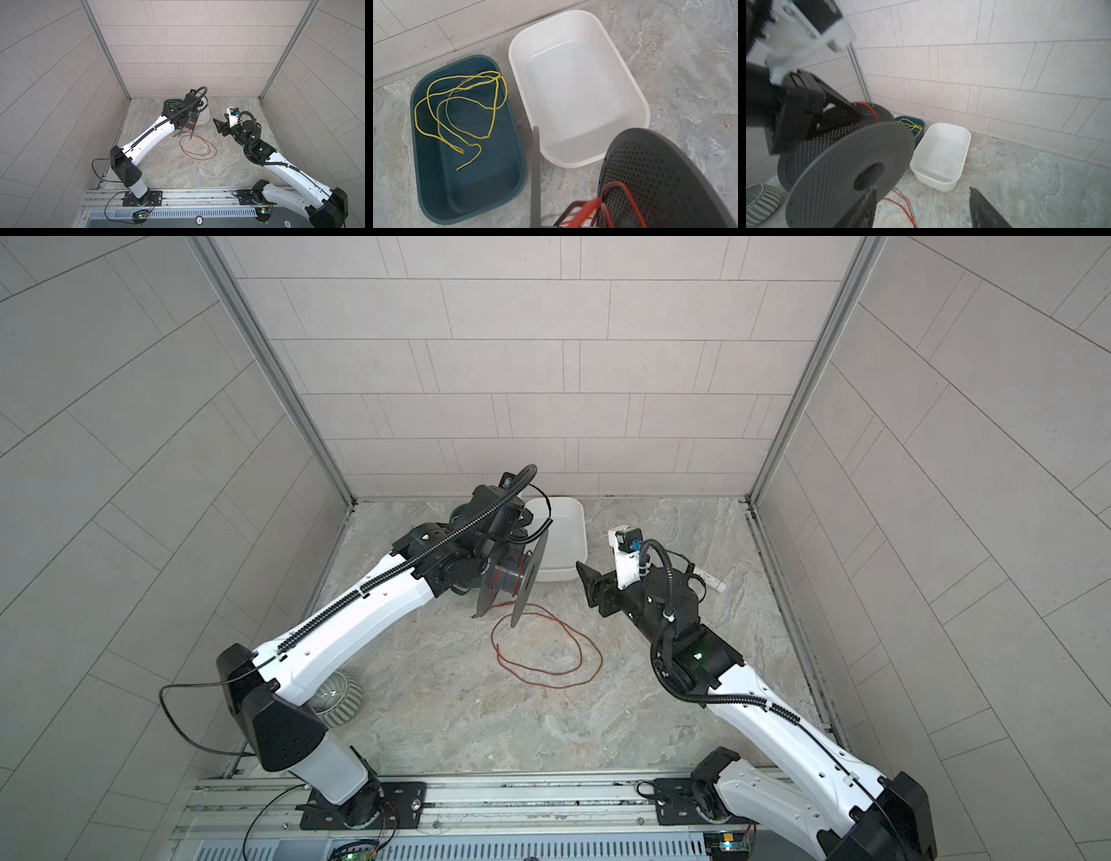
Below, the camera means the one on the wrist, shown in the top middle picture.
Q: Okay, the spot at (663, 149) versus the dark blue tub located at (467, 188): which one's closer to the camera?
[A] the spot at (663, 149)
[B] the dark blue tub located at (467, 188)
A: A
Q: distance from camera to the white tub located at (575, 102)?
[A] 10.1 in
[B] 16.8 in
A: B
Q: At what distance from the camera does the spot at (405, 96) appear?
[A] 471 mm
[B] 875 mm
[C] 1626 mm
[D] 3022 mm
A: A
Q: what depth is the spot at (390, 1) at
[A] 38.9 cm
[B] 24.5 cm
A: A
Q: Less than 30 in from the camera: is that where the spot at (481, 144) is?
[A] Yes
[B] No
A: A
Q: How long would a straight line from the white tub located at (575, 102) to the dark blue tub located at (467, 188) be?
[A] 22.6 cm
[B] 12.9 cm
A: A
